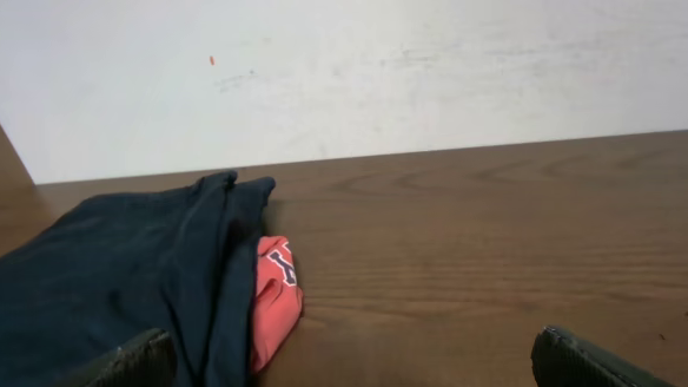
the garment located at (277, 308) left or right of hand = left
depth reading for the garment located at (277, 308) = 12.1in
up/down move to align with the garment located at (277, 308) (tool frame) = down by 5.2in
